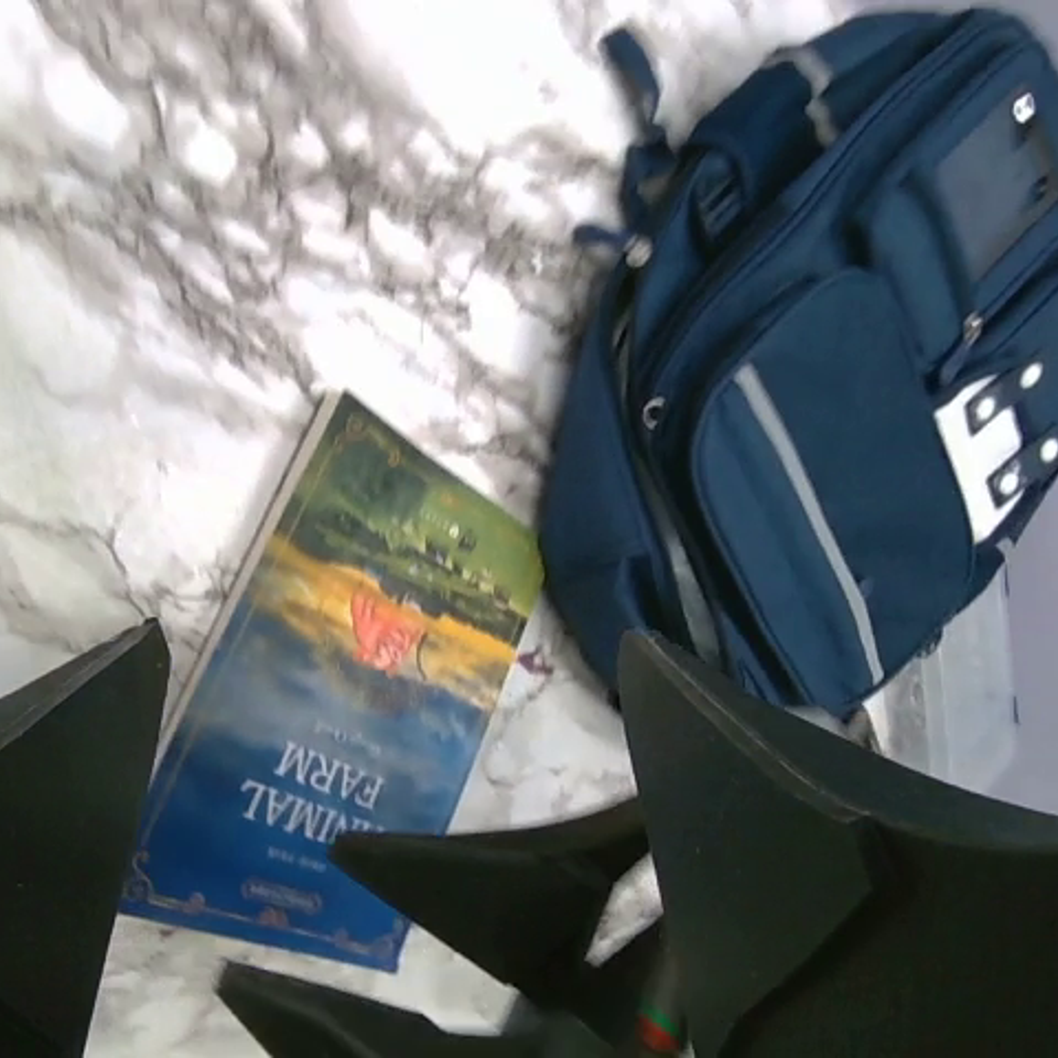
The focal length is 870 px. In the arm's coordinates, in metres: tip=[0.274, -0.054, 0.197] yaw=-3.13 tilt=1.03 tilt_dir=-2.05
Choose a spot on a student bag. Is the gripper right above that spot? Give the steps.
Student bag: pixel (821, 419)
Going straight down, the gripper lands at: (74, 586)
Gap right in the picture ≈ 0.338 m
Gap up in the picture ≈ 0.074 m
Picture right, in the arm's axes = (cos(yaw), sin(yaw)) = (cos(-3.13), sin(-3.13)) = (-1.000, -0.012)
Picture up, in the arm's axes = (-sin(yaw), cos(yaw)) = (0.012, -1.000)
Move = gap right · picture right + gap up · picture up = 0.338 · (-1.000, -0.012) + 0.074 · (0.012, -1.000) = (-0.337, -0.078) m
New position = tip + move = (0.274, -0.054) + (-0.337, -0.078) = (-0.063, -0.132) m
Distance to move = √((-0.337)² + (-0.078)²) = 0.346 m
Lined up (within 0.02 m)? 0.346 ≥ 0.02, so no
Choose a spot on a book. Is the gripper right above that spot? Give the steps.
Book: pixel (347, 728)
Going straight down, the gripper lands at: (74, 586)
Gap right in the picture ≈ 0.106 m
Gap up in the picture ≈ -0.063 m
Picture right, in the arm's axes = (cos(yaw), sin(yaw)) = (cos(-3.13), sin(-3.13)) = (-1.000, -0.012)
Picture up, in the arm's axes = (-sin(yaw), cos(yaw)) = (0.012, -1.000)
Move = gap right · picture right + gap up · picture up = 0.106 · (-1.000, -0.012) + (-0.063) · (0.012, -1.000) = (-0.107, 0.062) m
New position = tip + move = (0.274, -0.054) + (-0.107, 0.062) = (0.167, 0.008) m
Distance to move = √((-0.107)² + 0.062²) = 0.124 m
Lined up (within 0.02 m)? 0.124 ≥ 0.02, so no
